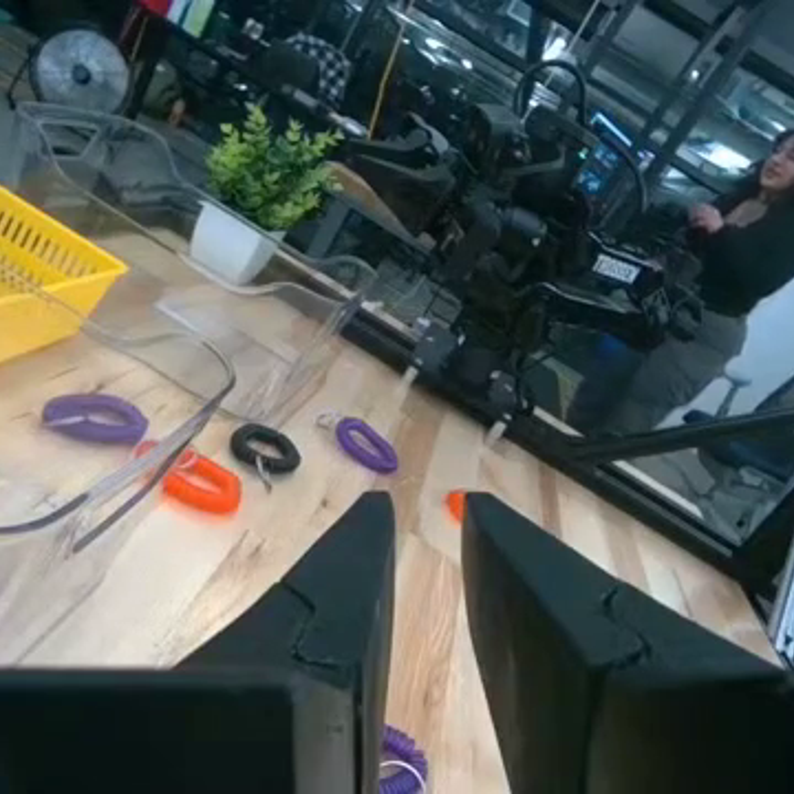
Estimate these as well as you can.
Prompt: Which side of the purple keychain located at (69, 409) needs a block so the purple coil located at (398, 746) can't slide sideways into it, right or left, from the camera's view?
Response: Right.

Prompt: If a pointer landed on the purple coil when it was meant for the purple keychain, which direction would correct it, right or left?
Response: Left.

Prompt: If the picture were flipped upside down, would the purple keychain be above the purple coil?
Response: No.

